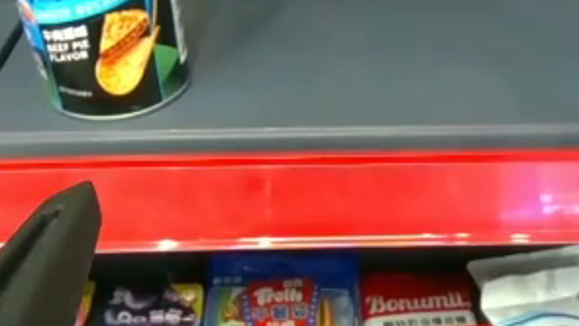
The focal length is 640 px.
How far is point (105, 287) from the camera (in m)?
0.710
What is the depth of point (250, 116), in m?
0.274
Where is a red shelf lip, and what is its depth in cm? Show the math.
Position in the image: (411, 197)
Opposite edges: (447, 152), (448, 244)
Size in the image = sqrt((448 - 447)^2 + (244 - 152)^2) = 92 px
True size: about 3.9 cm
Distance from the camera = focal length * true size / size in the image = 640 * 3.9 / 92 = 27.1 cm
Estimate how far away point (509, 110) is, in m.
0.277
